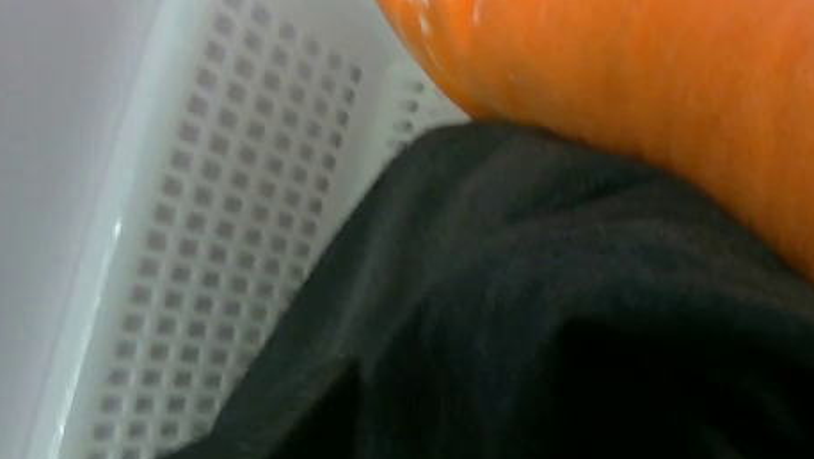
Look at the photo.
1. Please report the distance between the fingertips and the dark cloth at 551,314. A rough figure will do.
about 5cm
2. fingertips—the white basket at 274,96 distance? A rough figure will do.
about 19cm
